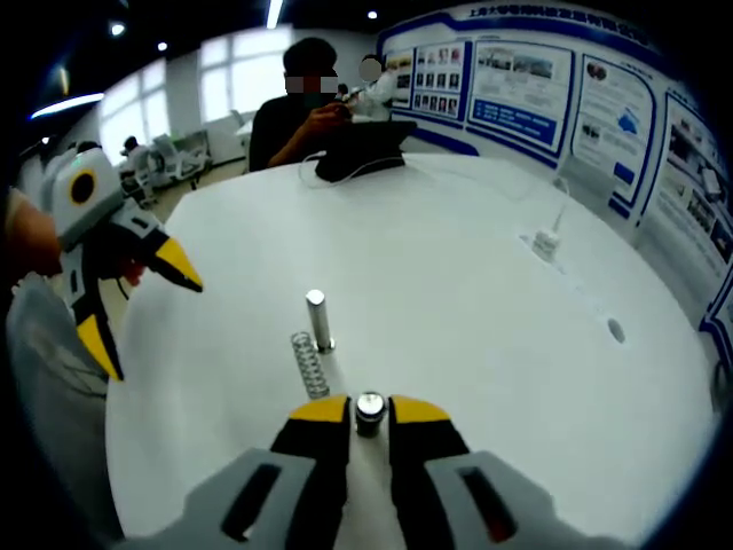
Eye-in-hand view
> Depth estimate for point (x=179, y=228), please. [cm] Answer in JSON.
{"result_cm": 32.7}
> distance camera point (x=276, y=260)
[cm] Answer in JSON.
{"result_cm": 26.4}
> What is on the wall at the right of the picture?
Display boards with photos and text
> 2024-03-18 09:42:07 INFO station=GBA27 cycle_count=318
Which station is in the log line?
GBA27
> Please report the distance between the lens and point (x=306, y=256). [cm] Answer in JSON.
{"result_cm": 27.1}
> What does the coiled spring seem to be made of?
It seems to be made of metal.
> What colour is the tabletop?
White
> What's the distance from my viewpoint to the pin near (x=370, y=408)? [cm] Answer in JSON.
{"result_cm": 11.5}
